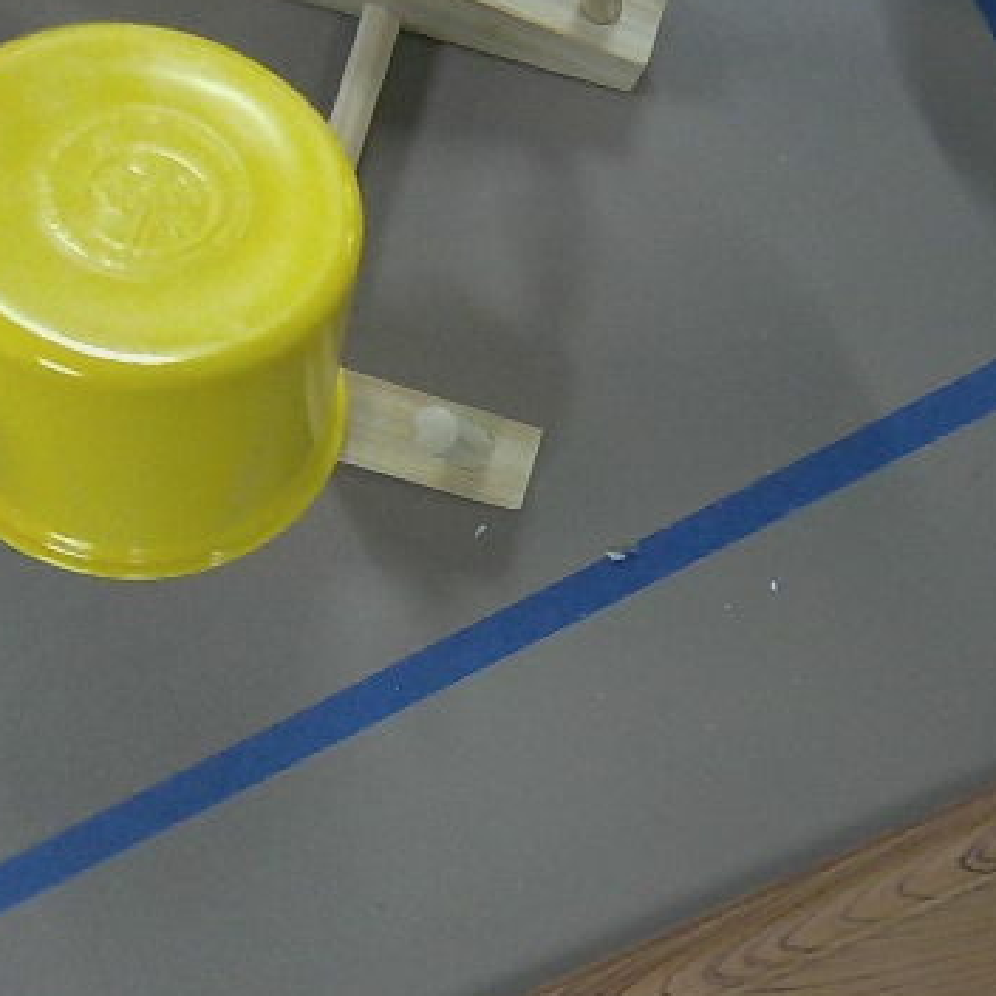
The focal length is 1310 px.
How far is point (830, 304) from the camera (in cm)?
29.8
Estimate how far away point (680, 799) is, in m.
0.290
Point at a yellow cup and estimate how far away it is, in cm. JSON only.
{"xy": [134, 216], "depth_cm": 19.4}
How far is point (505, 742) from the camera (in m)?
0.292
